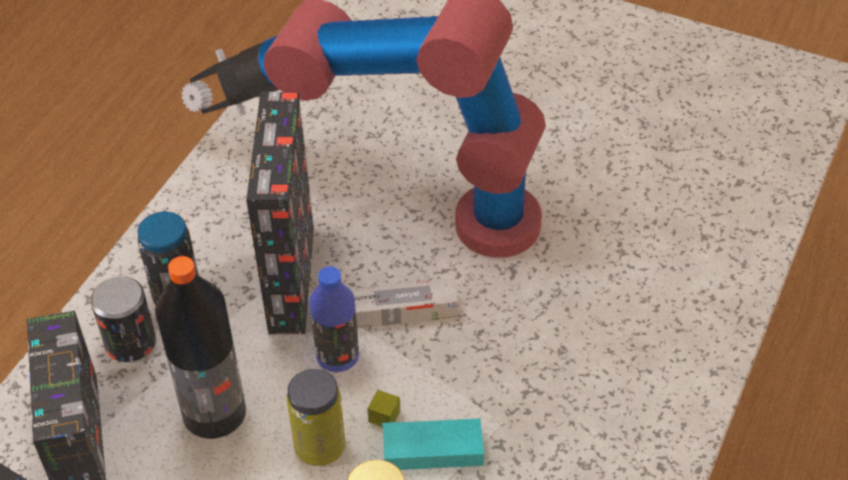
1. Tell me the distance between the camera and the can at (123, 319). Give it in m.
1.86
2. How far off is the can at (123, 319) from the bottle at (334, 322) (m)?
0.29
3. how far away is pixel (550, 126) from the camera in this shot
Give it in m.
2.25
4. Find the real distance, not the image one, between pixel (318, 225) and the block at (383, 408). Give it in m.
0.38
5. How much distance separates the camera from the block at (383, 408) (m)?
1.84
